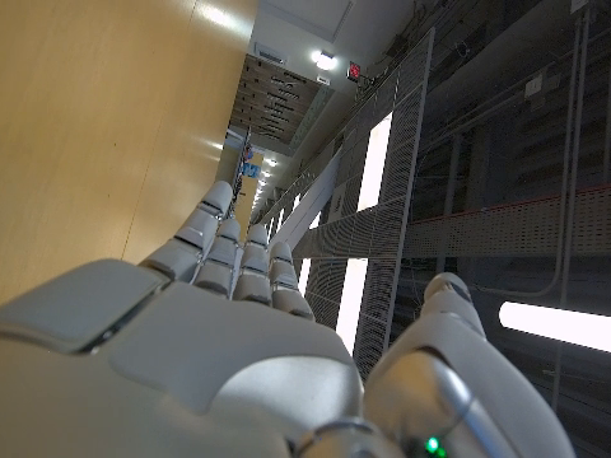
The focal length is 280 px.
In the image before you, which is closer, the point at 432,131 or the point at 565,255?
the point at 565,255

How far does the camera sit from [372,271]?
10.225ft

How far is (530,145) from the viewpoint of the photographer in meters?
2.275

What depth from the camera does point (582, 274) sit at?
155.3cm

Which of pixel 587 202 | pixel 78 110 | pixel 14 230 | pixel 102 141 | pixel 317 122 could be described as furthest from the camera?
pixel 317 122

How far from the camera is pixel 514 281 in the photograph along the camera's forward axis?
1.895 metres

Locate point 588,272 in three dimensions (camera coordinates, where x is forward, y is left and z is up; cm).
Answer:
(153.4, -155.0, -22.3)

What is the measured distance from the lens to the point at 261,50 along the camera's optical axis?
16.886 feet

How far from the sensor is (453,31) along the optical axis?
11.667 feet

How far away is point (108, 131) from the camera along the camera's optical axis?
29.0 centimetres

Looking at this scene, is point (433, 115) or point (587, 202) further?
point (433, 115)

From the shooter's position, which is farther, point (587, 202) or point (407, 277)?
point (407, 277)

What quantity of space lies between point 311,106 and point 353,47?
1.599 meters

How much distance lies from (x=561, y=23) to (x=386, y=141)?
182.2cm

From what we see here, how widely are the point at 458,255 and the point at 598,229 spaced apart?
893 millimetres

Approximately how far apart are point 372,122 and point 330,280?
2235mm

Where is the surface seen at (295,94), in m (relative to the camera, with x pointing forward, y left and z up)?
(5.910, 0.196, 2.567)

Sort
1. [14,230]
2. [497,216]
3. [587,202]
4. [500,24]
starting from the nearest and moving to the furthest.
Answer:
1. [14,230]
2. [587,202]
3. [497,216]
4. [500,24]

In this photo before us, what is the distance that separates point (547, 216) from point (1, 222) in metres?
2.272

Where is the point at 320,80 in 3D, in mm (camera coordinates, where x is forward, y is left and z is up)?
(5359, -276, 2569)

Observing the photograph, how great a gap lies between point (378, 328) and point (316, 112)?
182.80 inches

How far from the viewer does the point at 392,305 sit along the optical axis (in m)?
2.595

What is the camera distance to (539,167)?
2.149 meters
